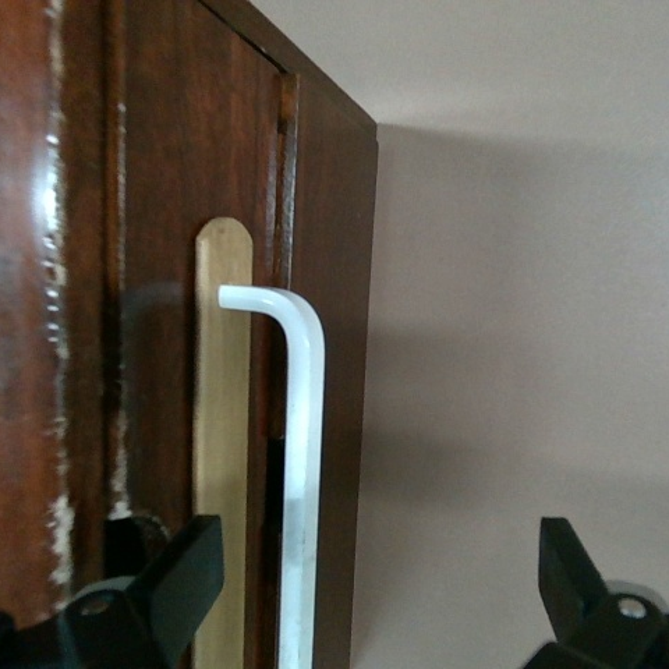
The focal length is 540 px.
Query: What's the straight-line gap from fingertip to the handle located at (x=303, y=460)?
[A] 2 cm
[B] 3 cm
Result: B
